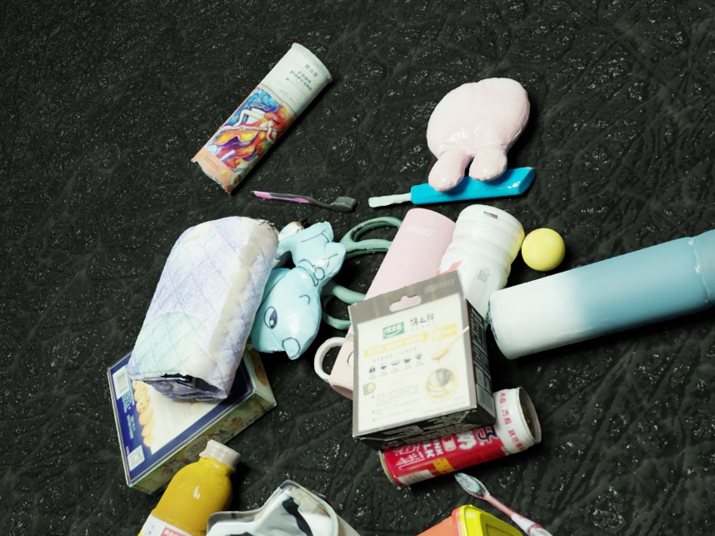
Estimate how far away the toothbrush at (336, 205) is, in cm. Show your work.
Opposite edges: (255, 197), (356, 203)
Actual size across the line of sight ≈ 12.8 cm
Size in the image = √((356 - 255)² + (203 - 197)²) = 101 px
Focal length ≈ 760 px
Distance from the camera = focal length × actual size / size in the image = 760 × 12.8 / 101 = 96.3 cm
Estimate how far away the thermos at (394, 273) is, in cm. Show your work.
Opposite edges: (441, 214), (329, 385)
Actual size across the line of sight ≈ 20.5 cm
Size in the image = √((441 - 329)² + (385 - 214)²) = 204 px
Distance from the camera = focal length × actual size / size in the image = 760 × 20.5 / 204 = 76.4 cm
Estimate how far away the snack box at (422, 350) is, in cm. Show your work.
Opposite edges: (426, 279), (426, 440)
Actual size across the line of sight ≈ 13.8 cm
Size in the image = 440 - 279 = 161 px
Distance from the camera = focal length × actual size / size in the image = 760 × 13.8 / 161 = 65.1 cm
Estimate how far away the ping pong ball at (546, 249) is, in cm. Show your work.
Opposite edges: (521, 249), (565, 249)
Actual size across the line of sight ≈ 4.2 cm
Size in the image = 565 - 521 = 44 px
Distance from the camera = focal length × actual size / size in the image = 760 × 4.2 / 44 = 72.5 cm
